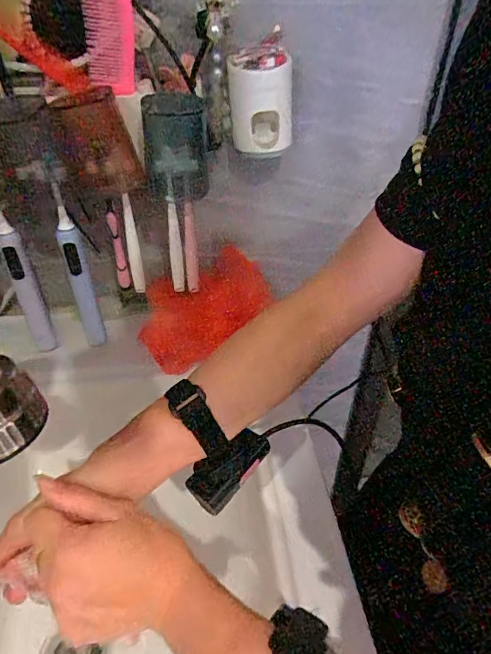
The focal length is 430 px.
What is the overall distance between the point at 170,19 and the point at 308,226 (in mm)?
311

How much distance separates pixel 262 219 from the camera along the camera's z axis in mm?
623

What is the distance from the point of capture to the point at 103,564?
26.1 centimetres

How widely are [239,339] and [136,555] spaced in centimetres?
16.3

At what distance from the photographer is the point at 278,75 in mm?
465

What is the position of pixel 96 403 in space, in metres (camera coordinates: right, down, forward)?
(-0.197, 0.101, 0.576)

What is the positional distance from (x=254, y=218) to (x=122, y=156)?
0.696ft

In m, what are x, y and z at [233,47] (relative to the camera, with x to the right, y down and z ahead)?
(-0.013, -0.306, 0.476)

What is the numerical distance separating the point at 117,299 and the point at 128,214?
0.646 feet

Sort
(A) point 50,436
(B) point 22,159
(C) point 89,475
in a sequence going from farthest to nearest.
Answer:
1. (A) point 50,436
2. (B) point 22,159
3. (C) point 89,475

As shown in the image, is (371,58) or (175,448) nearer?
(175,448)

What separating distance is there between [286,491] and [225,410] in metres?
0.161

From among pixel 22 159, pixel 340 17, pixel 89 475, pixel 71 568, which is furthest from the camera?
pixel 340 17

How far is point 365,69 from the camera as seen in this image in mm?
532

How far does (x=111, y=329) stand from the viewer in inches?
25.86

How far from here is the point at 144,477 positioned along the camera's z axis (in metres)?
0.317

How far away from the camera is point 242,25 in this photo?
0.469 meters

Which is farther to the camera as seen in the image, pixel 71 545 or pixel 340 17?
pixel 340 17

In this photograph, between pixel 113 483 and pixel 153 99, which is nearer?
pixel 113 483

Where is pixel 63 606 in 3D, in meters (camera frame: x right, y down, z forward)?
(-0.107, 0.165, 0.257)

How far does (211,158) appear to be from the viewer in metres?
0.527

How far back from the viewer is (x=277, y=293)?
0.692 metres

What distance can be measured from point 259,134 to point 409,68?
214 mm
